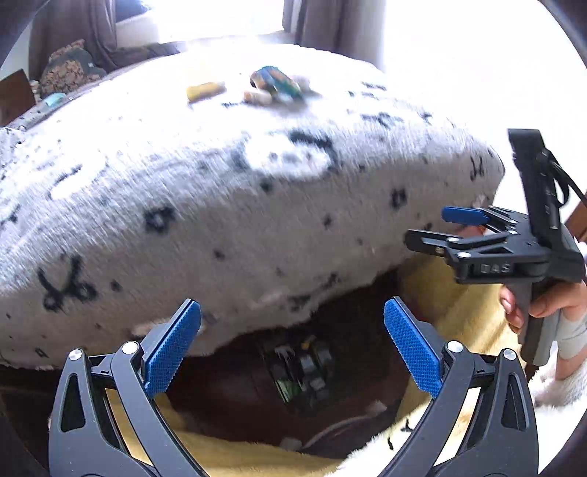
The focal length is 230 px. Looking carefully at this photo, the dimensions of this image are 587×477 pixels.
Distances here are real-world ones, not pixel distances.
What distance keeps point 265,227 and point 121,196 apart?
5.47 inches

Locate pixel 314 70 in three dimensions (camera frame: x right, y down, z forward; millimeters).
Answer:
(56, -455, 501)

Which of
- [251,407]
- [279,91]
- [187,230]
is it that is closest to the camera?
[187,230]

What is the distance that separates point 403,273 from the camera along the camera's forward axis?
559 mm

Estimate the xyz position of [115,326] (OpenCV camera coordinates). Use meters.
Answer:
(-0.178, 0.090, 0.158)

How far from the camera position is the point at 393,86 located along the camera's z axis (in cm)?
51.6

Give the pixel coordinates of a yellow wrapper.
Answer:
(205,90)

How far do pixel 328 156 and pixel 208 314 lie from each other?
20.1 cm

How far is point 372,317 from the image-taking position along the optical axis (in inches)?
22.31

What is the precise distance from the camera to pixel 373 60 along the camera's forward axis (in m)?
1.318

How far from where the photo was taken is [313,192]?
7.83 inches

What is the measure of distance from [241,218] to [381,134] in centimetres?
20.9

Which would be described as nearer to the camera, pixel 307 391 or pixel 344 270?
pixel 344 270

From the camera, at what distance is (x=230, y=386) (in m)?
0.432

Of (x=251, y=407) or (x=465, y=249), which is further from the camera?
(x=251, y=407)

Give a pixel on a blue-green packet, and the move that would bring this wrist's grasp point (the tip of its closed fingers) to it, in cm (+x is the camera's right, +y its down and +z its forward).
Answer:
(276, 83), offset (-2.7, -27.1, 16.1)

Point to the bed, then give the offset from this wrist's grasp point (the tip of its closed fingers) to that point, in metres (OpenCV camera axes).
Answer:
(220, 205), offset (-0.059, -0.059, 0.043)

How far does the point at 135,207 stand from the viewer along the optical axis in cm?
15.6

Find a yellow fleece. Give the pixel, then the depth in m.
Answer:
(458,312), 0.315 m

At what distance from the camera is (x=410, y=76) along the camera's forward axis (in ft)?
3.701

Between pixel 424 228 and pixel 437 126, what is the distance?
0.209 meters
